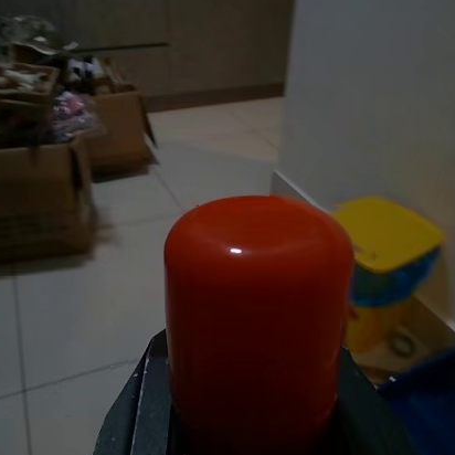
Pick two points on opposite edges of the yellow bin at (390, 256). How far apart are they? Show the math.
True size ≈ 28.7 cm
Edges: (385, 200), (397, 324)
Size in pixels = √((397 − 385)² + (324 − 200)²) = 125 px
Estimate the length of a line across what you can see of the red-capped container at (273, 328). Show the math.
True size ≈ 2.6 cm
Edges: (167, 328), (342, 328)
Size in pixels = 342 − 167 = 175 px
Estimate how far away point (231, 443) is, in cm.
6.6
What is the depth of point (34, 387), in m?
0.951
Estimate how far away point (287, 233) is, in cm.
6.3
